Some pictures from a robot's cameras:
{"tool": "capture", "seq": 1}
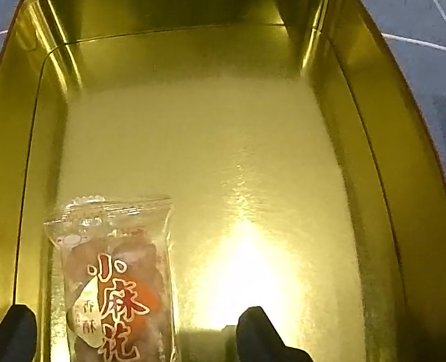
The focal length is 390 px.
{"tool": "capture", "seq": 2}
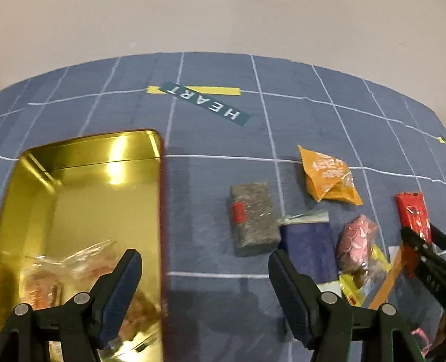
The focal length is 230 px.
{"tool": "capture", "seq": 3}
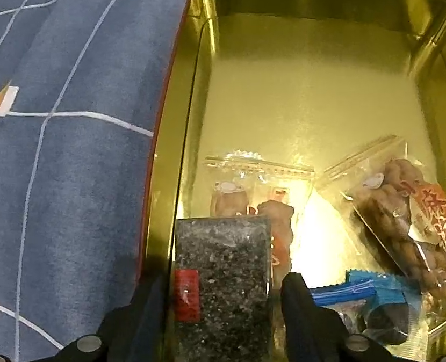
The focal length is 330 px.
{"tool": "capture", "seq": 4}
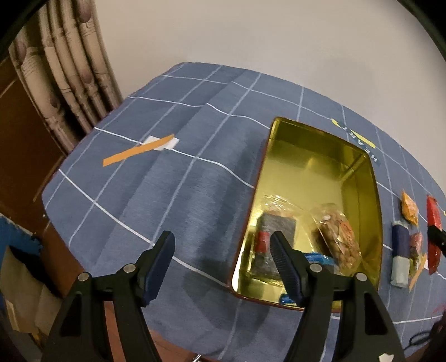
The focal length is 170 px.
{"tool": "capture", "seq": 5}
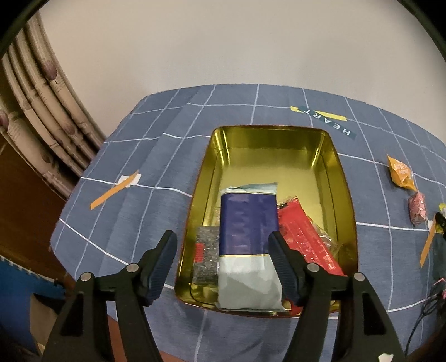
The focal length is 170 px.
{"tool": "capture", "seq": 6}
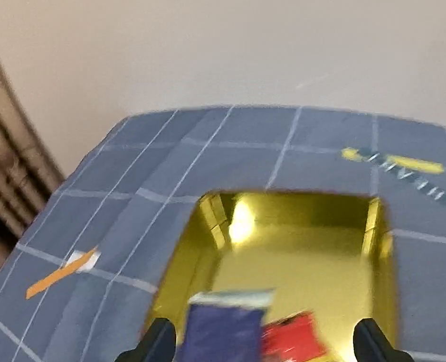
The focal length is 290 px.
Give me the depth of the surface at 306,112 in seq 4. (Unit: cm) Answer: 32.1 centimeters
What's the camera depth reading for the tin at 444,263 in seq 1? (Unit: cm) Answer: 12.6 centimeters
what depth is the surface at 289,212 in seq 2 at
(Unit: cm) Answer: 22.1 centimeters
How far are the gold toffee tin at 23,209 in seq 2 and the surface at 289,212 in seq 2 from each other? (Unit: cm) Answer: 29.4 centimeters
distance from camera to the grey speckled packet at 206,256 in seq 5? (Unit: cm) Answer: 15.0 centimeters
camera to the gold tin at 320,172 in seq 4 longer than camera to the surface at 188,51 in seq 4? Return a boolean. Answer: false
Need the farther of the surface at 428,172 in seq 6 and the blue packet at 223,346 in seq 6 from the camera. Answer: the surface at 428,172 in seq 6
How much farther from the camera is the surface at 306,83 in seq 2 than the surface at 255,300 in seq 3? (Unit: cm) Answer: 23.7 centimeters
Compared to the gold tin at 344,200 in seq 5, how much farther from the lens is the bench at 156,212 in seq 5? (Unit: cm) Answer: 6.9 centimeters
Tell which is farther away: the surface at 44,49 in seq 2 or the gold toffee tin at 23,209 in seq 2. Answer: the surface at 44,49 in seq 2
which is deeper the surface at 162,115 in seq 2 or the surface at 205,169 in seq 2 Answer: the surface at 162,115 in seq 2
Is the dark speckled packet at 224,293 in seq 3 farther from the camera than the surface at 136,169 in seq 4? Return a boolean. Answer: false
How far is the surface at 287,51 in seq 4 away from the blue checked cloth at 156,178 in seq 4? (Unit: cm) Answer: 44.8 centimeters
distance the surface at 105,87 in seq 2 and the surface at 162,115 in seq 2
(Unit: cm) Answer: 13.6 centimeters
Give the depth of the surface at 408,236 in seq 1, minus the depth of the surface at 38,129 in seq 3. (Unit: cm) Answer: -3.2 centimeters
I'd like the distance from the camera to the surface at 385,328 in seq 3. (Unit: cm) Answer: 12.2 centimeters
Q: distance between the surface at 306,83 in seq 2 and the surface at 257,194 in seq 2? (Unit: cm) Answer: 26.3 centimeters
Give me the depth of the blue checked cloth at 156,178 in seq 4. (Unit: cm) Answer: 21.9 centimeters
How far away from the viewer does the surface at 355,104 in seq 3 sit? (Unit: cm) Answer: 18.4 centimeters
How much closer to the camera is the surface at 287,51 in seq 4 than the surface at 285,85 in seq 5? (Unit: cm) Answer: 7.0 centimeters
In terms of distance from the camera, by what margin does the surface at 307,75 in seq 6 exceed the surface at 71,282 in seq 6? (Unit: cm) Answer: 13.2 centimeters
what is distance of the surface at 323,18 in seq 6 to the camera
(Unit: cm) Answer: 37.5 centimeters
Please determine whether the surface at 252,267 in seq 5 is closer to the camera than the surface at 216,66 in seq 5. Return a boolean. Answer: true
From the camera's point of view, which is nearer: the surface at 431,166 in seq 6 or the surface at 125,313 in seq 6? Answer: the surface at 125,313 in seq 6
